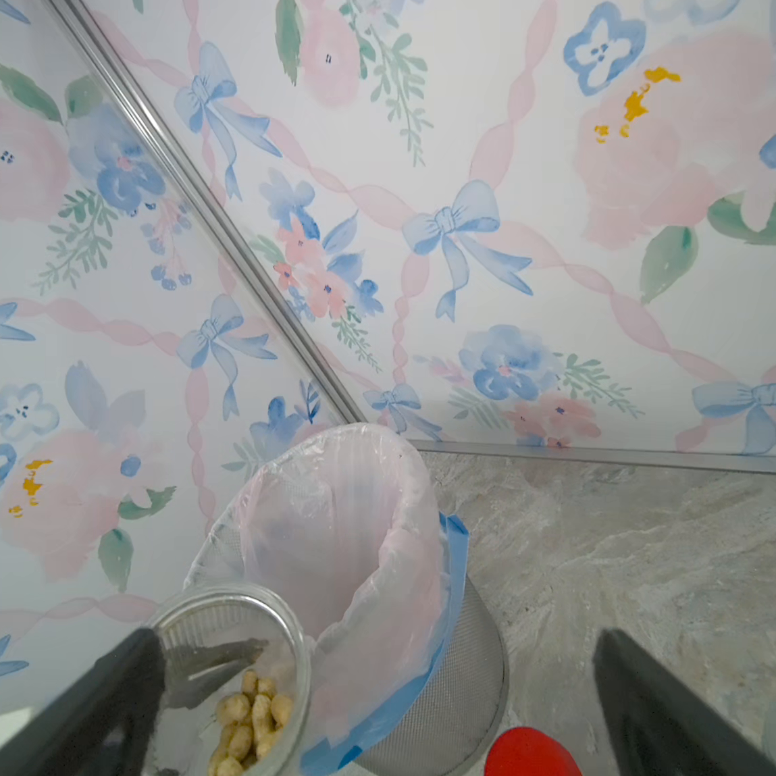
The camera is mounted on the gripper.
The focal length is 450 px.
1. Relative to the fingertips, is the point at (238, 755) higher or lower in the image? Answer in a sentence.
In the image, the point at (238, 755) appears lower than the fingertips.
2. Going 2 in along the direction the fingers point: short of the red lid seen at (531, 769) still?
yep
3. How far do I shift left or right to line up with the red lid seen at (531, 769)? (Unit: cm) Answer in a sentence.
The lateral move that lines the hand up with the red lid seen at (531, 769) is 10.8 cm right.
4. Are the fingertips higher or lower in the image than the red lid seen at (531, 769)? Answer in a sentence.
The fingertips are higher in the image.
